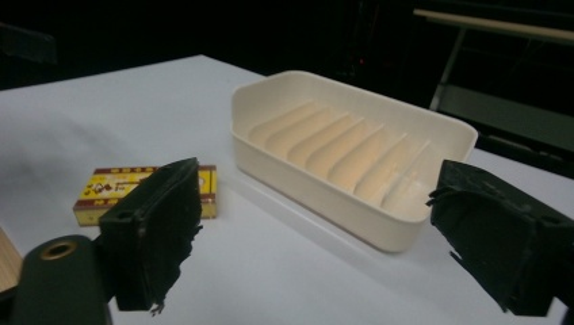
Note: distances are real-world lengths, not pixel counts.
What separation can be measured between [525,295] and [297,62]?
1617 millimetres

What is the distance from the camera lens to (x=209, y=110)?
48.9 cm

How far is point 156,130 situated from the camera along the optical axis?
1.370 ft

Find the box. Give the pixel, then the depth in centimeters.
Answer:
(113, 188), 27.2 centimeters

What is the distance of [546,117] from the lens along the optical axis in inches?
56.33

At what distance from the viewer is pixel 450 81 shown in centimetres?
160.0

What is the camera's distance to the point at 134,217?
0.06 meters

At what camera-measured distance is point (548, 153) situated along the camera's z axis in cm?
176.8

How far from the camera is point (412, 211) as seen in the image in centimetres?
31.4

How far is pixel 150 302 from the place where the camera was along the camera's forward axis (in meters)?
0.07

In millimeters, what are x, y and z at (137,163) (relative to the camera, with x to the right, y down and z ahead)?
(-177, 1, 349)

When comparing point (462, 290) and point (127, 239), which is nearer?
point (127, 239)

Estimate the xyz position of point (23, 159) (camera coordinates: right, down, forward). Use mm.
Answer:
(-303, -3, 336)

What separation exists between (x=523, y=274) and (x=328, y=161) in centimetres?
25.2

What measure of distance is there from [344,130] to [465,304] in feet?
0.63

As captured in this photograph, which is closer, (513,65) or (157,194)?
(157,194)

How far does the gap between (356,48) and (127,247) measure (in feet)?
7.40

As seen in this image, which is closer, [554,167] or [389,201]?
[389,201]
